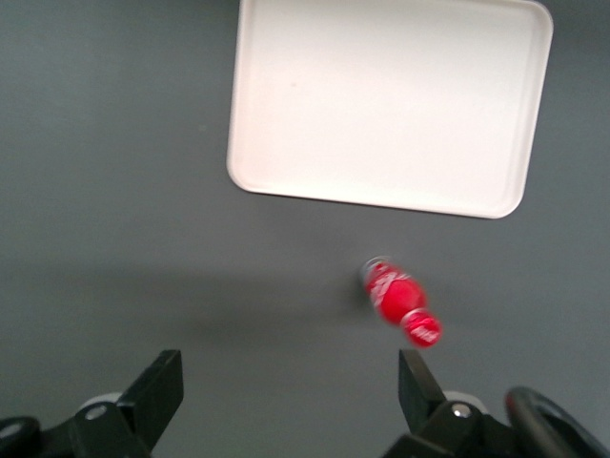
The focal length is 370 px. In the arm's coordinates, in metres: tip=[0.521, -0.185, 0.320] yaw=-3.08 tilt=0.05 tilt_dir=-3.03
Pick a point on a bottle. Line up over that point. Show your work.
Bottle: at (400, 305)
Spot straight below the gripper: (291, 239)
Error right in the image ≈ 0.103 m
Error up in the image ≈ -0.045 m
Image right, in the arm's axes = (cos(yaw), sin(yaw)) = (cos(-3.08), sin(-3.08)) = (-0.998, -0.062)
Image up, in the arm's axes = (-sin(yaw), cos(yaw)) = (0.062, -0.998)
Move = error right × image right + error up × image up = 0.103 × (-0.998, -0.062) + (-0.045) × (0.062, -0.998) = (-0.106, 0.039) m
Target = tip + move = (0.521, -0.185) + (-0.106, 0.039) = (0.415, -0.146) m
Length of the move = √((-0.106)² + 0.039²) = 0.113 m
Lined up to begin with (within 0.02 m)? 0.113 ≥ 0.02, so no
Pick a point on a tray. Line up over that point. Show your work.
Tray: at (391, 105)
Spot straight below the gripper: (291, 239)
Error right in the image ≈ 0.131 m
Error up in the image ≈ 0.167 m
Image right, in the arm's axes = (cos(yaw), sin(yaw)) = (cos(-3.08), sin(-3.08)) = (-0.998, -0.062)
Image up, in the arm's axes = (-sin(yaw), cos(yaw)) = (0.062, -0.998)
Move = error right × image right + error up × image up = 0.131 × (-0.998, -0.062) + 0.167 × (0.062, -0.998) = (-0.120, -0.175) m
Target = tip + move = (0.521, -0.185) + (-0.120, -0.175) = (0.401, -0.360) m
Length of the move = √((-0.120)² + (-0.175)²) = 0.212 m
Lined up to begin with (within 0.02 m)? 0.212 ≥ 0.02, so no
